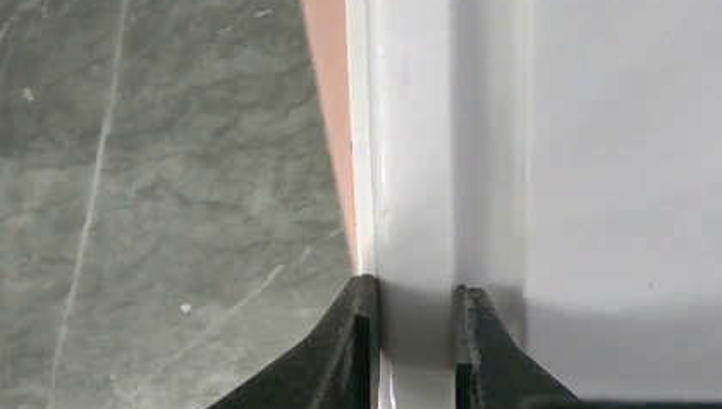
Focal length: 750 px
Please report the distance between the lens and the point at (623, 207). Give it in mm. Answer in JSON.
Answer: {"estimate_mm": 149}
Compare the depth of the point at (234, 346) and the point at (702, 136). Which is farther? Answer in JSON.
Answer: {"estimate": "point at (234, 346)"}
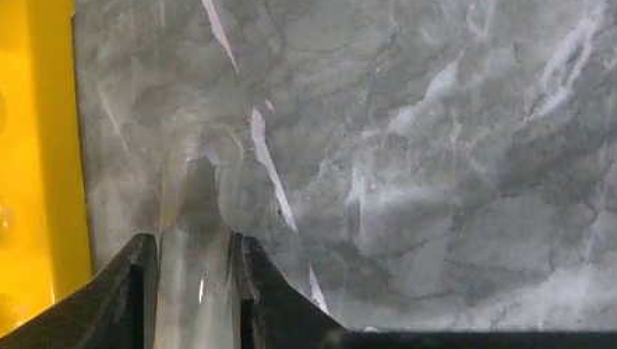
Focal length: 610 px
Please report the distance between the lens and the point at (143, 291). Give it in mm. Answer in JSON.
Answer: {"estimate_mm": 136}
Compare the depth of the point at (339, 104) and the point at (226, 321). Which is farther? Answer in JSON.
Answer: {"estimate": "point at (226, 321)"}
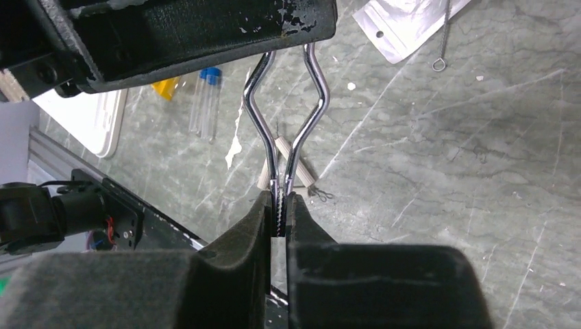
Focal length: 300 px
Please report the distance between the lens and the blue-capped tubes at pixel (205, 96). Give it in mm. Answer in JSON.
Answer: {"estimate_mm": 352}
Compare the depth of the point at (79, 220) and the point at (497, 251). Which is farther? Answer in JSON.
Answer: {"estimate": "point at (79, 220)"}
